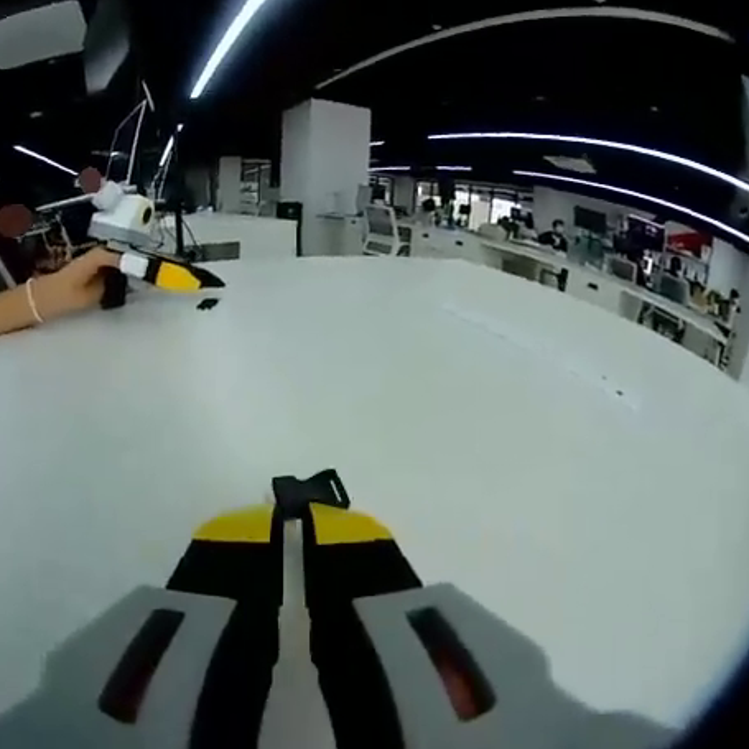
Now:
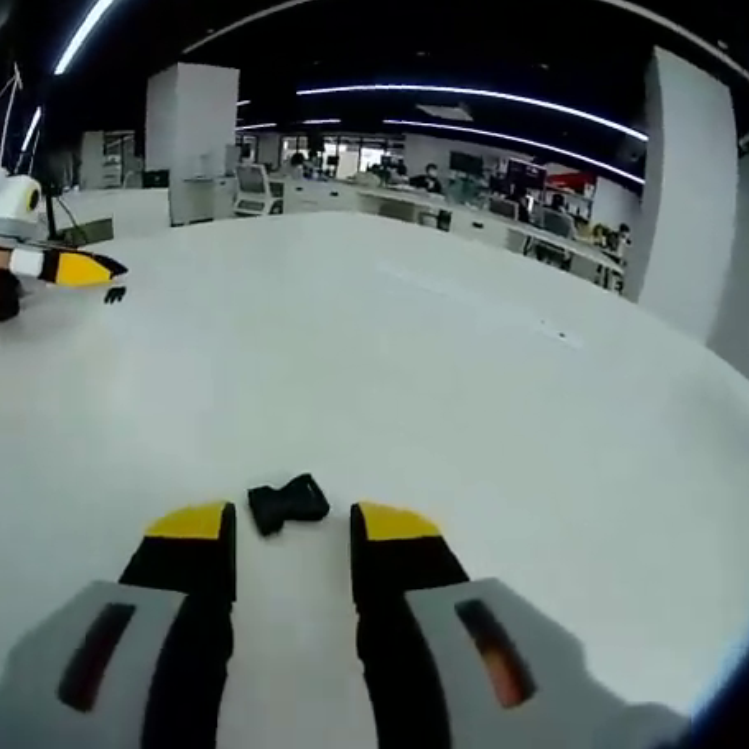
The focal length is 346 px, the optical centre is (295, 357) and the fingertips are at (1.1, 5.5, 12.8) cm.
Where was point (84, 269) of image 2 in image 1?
[179, 277]
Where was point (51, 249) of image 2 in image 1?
[158, 258]
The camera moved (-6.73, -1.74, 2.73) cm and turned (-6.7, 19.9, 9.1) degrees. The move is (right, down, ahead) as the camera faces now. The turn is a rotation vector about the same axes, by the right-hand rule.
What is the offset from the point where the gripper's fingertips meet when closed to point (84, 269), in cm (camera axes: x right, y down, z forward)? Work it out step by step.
Same point in image 1: (179, 277)
Lens distortion: too large to triangulate
Estimated depth ≈ 23.4 cm
Right of the camera ≈ -16.9 cm
Down from the camera ≈ -7.1 cm
Offset = (right, down, depth) - fingertips = (-16.9, -7.1, 23.4) - (1.1, 5.5, 12.8) = (-18.0, -12.6, 10.6) cm
Between the fingers? no
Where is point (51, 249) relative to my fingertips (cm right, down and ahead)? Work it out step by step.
Same point in image 1: (158, 258)
Lens distortion: too large to triangulate
Estimated depth ≈ 21.7 cm
Right of the camera ≈ -19.5 cm
Down from the camera ≈ -8.7 cm
Offset = (right, down, depth) - fingertips = (-19.5, -8.7, 21.7) - (1.1, 5.5, 12.8) = (-20.6, -14.2, 8.9) cm
Between the fingers? no
